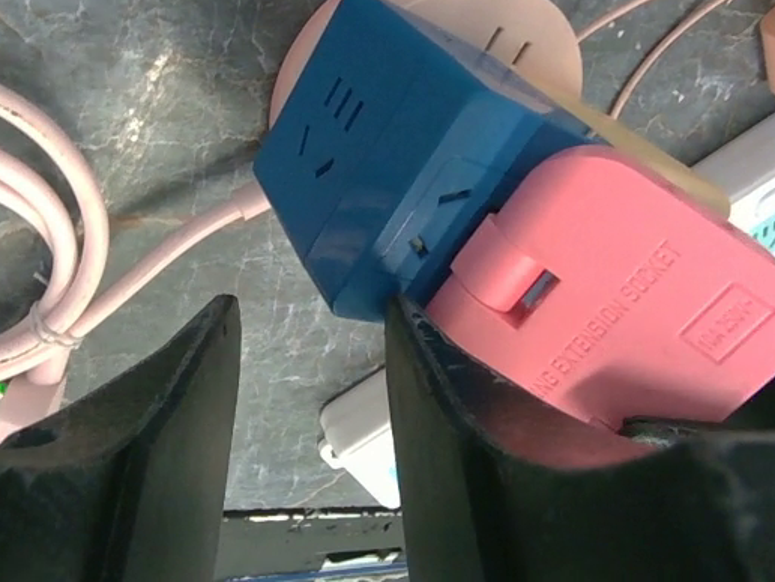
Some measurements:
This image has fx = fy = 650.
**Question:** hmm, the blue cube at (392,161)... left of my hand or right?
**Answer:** Right

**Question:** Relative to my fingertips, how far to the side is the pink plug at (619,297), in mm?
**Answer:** Right 61 millimetres

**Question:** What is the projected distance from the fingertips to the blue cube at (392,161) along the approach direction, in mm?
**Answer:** 13 millimetres

